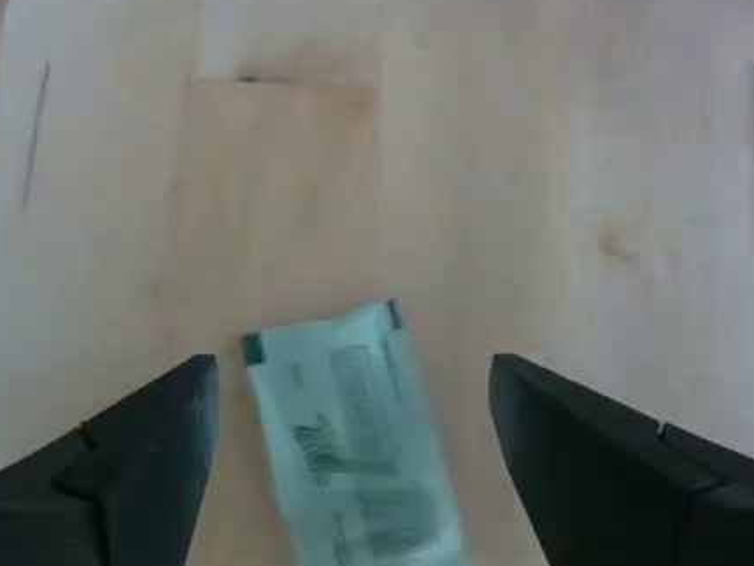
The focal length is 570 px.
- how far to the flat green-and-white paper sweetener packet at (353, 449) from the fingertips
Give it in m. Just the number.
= 0.018
